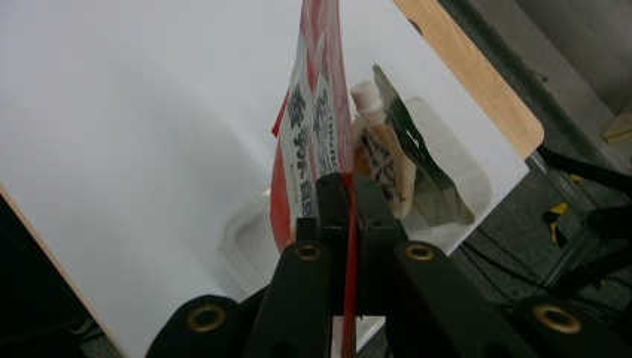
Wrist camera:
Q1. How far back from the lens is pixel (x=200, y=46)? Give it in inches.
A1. 14.6 inches

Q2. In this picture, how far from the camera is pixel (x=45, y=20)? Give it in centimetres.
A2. 34.1 centimetres

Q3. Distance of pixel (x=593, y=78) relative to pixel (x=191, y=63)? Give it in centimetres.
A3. 169.2 centimetres

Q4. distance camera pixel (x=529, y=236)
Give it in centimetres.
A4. 116.8 centimetres

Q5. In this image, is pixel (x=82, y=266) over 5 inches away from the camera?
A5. yes

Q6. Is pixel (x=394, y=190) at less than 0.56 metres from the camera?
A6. yes

